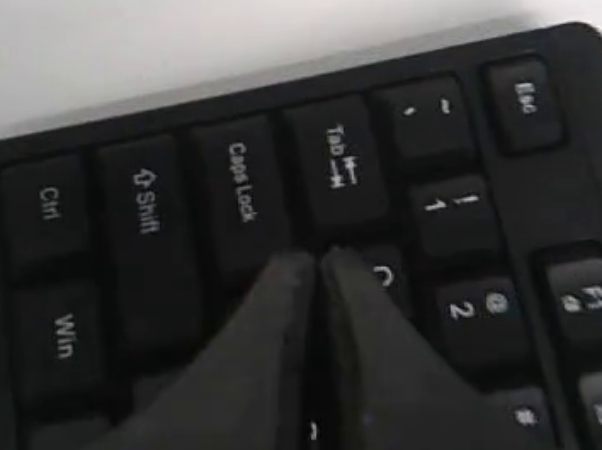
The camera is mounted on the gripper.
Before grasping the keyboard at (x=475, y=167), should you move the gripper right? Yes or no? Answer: Yes.
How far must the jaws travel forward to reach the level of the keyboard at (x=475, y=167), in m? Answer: 0.046 m forward.
